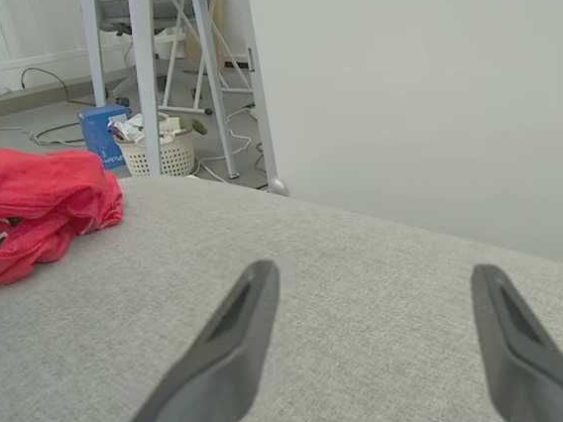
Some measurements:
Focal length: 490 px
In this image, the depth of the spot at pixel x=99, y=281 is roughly 35.8 cm.
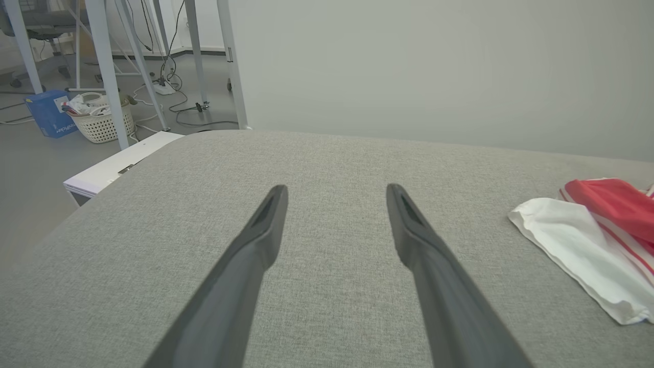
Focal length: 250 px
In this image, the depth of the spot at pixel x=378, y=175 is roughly 32.9 cm.
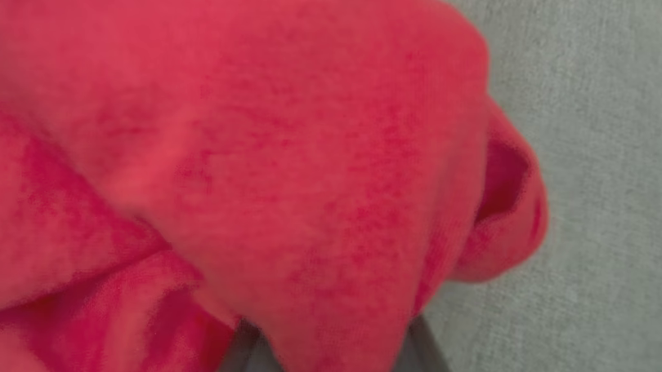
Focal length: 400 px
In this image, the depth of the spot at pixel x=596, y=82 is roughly 14.3 cm.
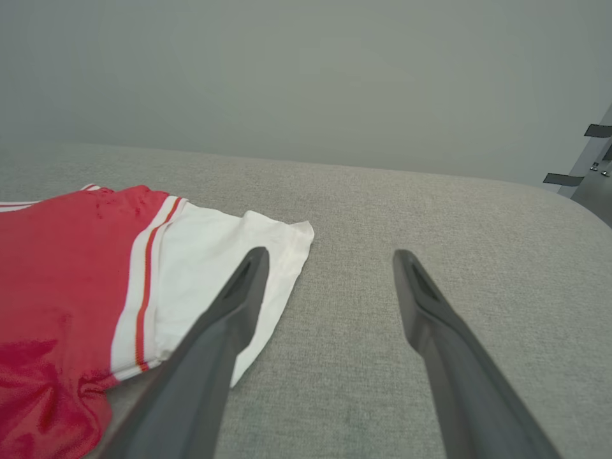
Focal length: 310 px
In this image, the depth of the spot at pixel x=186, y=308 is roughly 18.8 cm.
